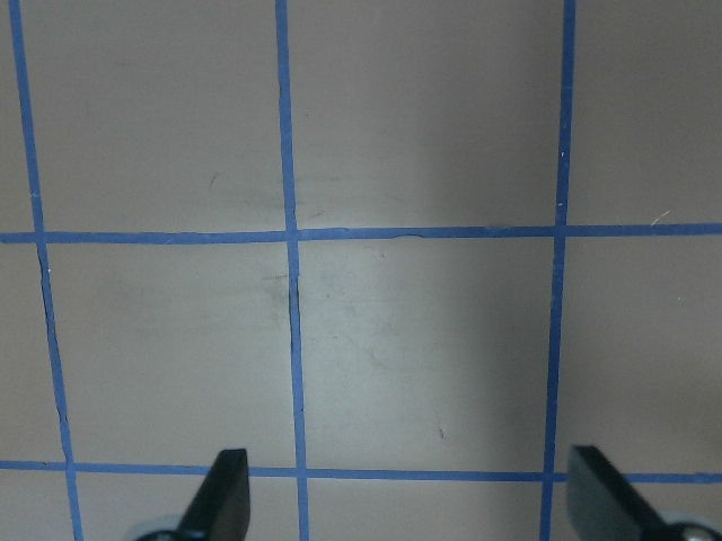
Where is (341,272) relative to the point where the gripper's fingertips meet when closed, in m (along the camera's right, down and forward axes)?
(-0.035, -0.056, 0.320)

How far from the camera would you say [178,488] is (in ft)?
1.74

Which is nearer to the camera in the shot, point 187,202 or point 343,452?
point 187,202

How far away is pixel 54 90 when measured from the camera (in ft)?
1.54

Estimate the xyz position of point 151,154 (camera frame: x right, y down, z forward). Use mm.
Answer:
(-194, -104, 473)

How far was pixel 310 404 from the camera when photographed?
50.6 cm

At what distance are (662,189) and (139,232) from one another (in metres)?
0.47

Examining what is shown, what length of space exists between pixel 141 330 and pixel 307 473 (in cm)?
21.5

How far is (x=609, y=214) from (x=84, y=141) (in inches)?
18.73

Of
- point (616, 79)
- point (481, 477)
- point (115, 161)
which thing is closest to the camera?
point (616, 79)

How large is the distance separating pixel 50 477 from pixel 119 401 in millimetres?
119

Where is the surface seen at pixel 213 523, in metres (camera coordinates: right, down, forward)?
(-0.033, 0.055, 0.112)

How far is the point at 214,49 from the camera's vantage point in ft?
1.49

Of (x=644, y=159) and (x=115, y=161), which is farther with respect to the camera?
(x=115, y=161)

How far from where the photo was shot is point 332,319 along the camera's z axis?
489 millimetres

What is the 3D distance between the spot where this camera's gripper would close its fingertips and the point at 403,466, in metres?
0.38

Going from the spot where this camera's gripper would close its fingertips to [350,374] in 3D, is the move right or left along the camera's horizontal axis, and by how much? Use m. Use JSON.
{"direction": "left", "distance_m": 0.027}

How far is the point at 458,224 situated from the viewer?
466 millimetres

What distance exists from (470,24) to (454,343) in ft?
0.92

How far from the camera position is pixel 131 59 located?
45.9cm

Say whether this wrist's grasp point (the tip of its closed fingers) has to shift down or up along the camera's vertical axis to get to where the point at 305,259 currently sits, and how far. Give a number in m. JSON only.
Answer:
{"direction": "up", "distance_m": 0.068}

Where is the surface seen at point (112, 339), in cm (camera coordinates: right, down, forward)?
(-24.7, 6.8, 50.7)

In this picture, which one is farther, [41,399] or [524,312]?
[41,399]

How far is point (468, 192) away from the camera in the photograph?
1.512 feet

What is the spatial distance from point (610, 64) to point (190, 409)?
49.5 cm

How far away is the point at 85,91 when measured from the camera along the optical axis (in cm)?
46.7

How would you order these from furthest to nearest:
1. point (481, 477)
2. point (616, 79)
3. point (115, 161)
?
point (481, 477)
point (115, 161)
point (616, 79)
